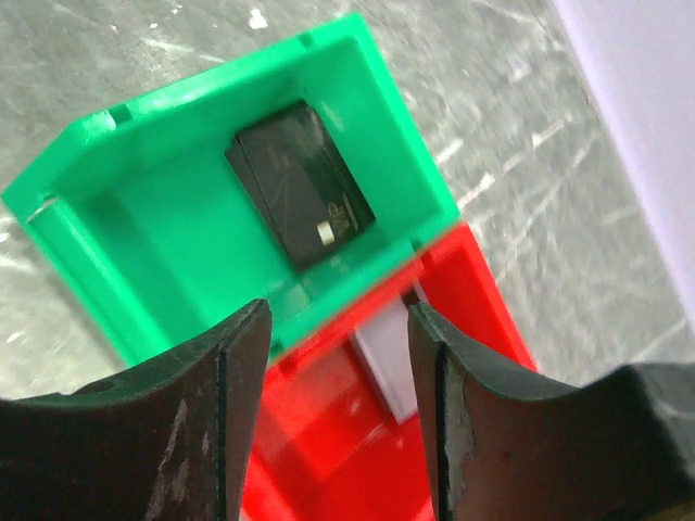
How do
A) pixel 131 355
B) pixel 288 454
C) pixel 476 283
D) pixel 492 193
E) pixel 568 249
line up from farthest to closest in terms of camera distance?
pixel 568 249
pixel 492 193
pixel 288 454
pixel 476 283
pixel 131 355

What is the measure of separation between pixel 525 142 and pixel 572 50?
0.393 ft

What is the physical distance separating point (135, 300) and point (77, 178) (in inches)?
2.30

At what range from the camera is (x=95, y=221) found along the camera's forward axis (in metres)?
0.224

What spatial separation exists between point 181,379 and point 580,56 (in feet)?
1.536

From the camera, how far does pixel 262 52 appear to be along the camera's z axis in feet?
0.617

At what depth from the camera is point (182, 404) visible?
0.072m

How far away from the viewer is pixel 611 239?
0.420 m

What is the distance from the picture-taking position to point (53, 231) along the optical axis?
184 mm

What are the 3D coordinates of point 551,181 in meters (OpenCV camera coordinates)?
(0.177, -0.069, 0.384)

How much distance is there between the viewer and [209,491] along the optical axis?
0.084 meters

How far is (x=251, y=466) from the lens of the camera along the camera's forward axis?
0.212 meters

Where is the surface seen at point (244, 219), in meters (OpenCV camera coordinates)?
(-0.067, -0.023, 0.259)

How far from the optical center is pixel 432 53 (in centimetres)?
33.0

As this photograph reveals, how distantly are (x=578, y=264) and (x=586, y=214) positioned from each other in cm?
5.0

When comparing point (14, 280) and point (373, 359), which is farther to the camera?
point (373, 359)

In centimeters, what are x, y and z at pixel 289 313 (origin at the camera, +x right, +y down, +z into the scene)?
(-4.2, 3.5, 27.0)

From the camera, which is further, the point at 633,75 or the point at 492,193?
the point at 633,75

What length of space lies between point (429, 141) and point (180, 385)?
0.948 feet

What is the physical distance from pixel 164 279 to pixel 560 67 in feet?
1.272

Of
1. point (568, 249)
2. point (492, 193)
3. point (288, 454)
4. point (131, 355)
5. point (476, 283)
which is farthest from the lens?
point (568, 249)

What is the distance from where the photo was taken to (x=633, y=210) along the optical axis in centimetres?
43.8
